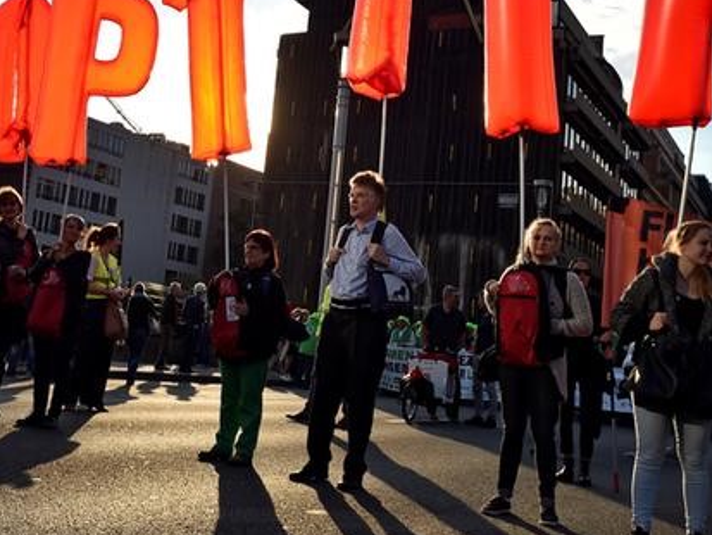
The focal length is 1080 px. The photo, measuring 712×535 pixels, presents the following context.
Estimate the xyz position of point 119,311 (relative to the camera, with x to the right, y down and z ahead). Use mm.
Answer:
(-2327, 435, 10489)

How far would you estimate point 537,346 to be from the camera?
6.54 meters

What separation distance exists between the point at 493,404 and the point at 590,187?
169 ft

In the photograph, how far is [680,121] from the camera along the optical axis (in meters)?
9.67

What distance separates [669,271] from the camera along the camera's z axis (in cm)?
589

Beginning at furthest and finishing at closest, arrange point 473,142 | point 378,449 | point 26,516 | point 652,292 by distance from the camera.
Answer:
point 473,142
point 378,449
point 652,292
point 26,516

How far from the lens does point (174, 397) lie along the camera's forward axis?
14707 millimetres

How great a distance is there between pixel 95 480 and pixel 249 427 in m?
1.52

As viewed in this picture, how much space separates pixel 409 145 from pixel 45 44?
45.2m

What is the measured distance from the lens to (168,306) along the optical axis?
23.8 m

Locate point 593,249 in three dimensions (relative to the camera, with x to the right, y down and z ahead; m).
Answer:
(14.51, -1.13, 67.42)

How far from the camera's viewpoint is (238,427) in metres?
7.64

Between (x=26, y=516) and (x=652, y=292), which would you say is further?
(x=652, y=292)

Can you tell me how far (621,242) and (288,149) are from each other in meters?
48.7

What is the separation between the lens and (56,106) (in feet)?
44.4

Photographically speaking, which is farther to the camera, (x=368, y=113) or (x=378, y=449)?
(x=368, y=113)

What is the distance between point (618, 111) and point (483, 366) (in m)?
64.8

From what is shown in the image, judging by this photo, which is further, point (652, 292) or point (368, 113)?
point (368, 113)

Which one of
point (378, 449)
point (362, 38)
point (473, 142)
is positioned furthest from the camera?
point (473, 142)

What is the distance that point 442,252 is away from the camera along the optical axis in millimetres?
56335

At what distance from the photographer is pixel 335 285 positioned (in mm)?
7130

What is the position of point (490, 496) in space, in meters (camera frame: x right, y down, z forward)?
(0.90, 1.53, 7.36)

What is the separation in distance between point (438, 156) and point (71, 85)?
1756 inches
